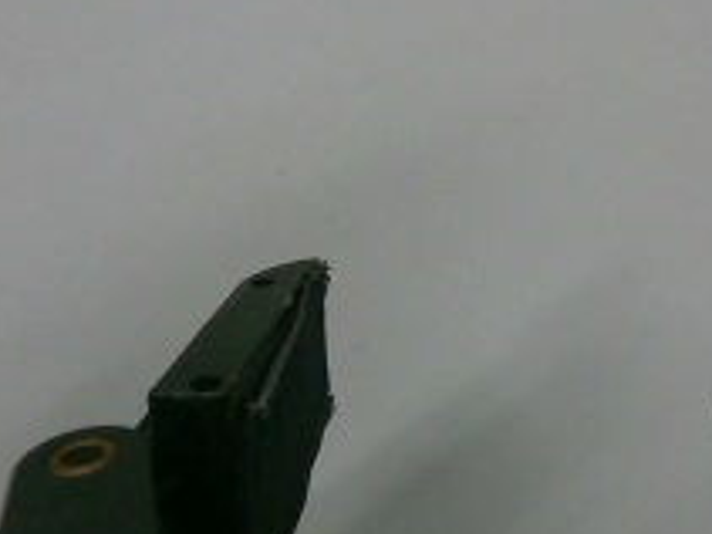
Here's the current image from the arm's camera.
Depth reading at the spot at 79,28?
around 0.201 m
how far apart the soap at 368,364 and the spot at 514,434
I can't see the soap here.
Tell me the distance from the viewpoint to the white table at 484,55.
around 0.201 m
Distance from camera to the spot at 710,278: does it exceed 0.07 m? (yes/no)
yes
